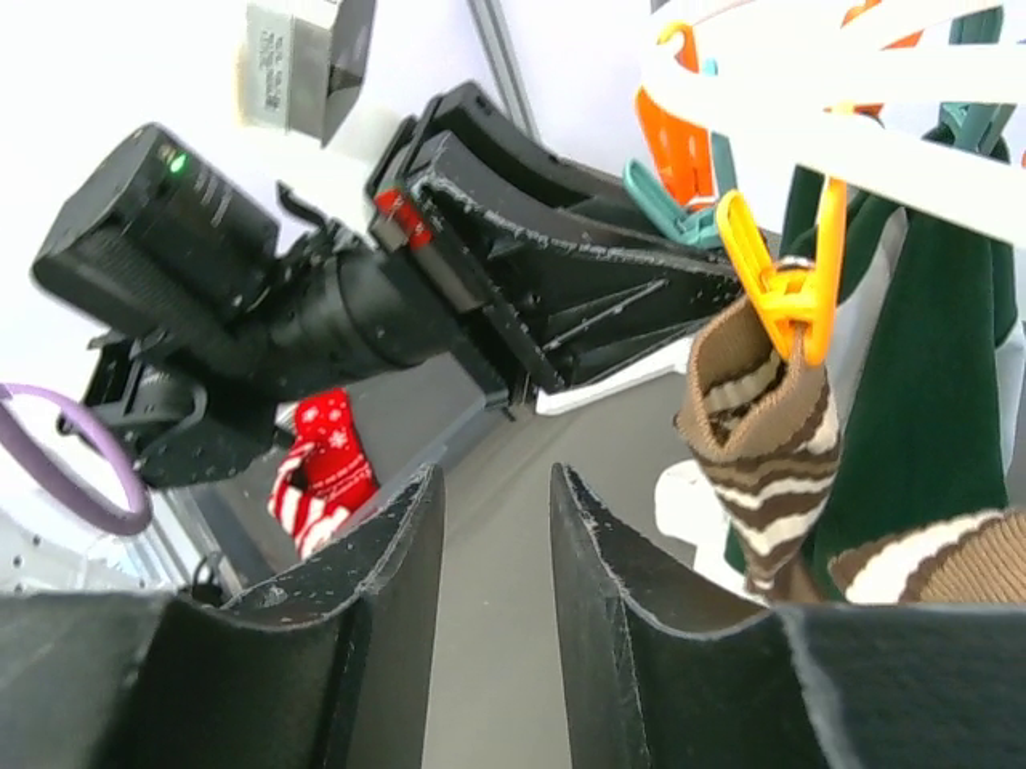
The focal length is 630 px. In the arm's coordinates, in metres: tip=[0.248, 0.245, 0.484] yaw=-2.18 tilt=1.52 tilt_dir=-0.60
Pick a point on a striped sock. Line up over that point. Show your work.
Striped sock: at (770, 417)
Where the gripper would land: (658, 748)
Offset right in the picture ≈ 0.071 m
Offset up in the picture ≈ 0.030 m
Picture right, in the arm's axes = (cos(yaw), sin(yaw)) = (cos(-2.18), sin(-2.18)) = (-0.572, -0.820)
Picture up, in the arm's axes = (-sin(yaw), cos(yaw)) = (0.820, -0.572)
Move = offset right · picture right + offset up · picture up = 0.071 · (-0.572, -0.820) + 0.030 · (0.820, -0.572) = (-0.016, -0.075) m
Target = tip + move = (0.248, 0.245) + (-0.016, -0.075) = (0.232, 0.170) m
Distance to move = √((-0.016)² + (-0.075)²) = 0.077 m
Lined up before the move (within 0.02 m)? 0.077 ≥ 0.02, so no
